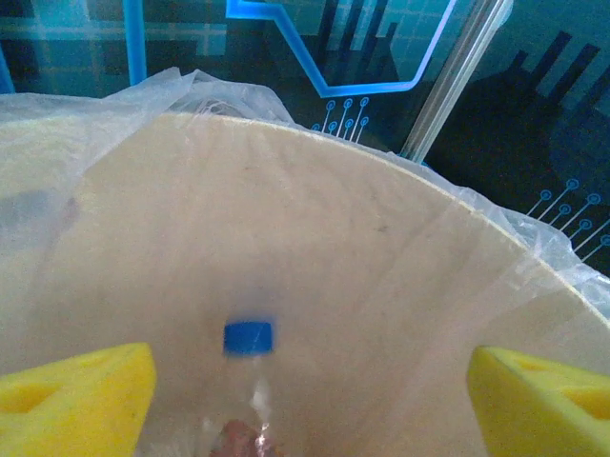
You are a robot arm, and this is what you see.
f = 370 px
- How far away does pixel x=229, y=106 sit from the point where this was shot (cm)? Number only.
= 16
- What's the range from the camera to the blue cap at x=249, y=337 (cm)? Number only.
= 23
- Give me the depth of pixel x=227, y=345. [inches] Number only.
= 9
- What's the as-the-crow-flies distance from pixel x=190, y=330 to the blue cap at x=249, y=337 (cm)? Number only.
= 4
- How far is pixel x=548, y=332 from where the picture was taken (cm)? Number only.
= 13
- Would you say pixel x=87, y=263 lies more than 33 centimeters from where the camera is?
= No.
